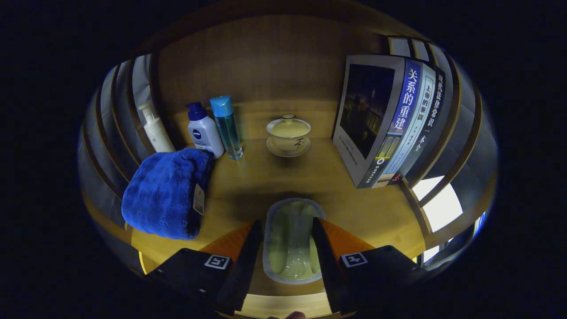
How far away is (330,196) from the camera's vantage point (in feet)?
0.669

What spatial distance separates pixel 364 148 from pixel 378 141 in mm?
37

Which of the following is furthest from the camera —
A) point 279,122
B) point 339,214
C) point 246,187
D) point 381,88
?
point 279,122

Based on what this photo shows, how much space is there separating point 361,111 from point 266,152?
204 mm

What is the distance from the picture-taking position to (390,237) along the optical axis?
0.434 feet

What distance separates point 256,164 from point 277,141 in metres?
0.066

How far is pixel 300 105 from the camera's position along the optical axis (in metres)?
0.309

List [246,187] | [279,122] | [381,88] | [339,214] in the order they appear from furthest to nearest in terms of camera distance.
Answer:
[279,122] > [246,187] > [339,214] > [381,88]

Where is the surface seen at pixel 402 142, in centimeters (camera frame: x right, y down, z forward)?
(15.5, -2.6, 14.4)

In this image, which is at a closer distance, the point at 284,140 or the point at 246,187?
the point at 246,187

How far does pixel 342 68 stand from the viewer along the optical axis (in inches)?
9.03

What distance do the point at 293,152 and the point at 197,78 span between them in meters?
0.311

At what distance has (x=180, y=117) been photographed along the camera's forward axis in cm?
29.4

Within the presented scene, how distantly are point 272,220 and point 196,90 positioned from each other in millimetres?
358

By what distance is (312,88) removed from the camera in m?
0.279

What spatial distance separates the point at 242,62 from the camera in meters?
0.222

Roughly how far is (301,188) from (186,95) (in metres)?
0.369

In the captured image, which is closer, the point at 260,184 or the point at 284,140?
the point at 260,184

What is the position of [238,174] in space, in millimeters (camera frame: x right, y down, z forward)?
(-87, 31, 246)

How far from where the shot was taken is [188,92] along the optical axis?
0.250 meters

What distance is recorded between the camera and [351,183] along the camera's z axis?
0.730ft

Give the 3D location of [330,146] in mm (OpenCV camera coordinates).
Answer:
(95, -34, 305)

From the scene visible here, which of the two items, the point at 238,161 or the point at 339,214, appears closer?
the point at 339,214
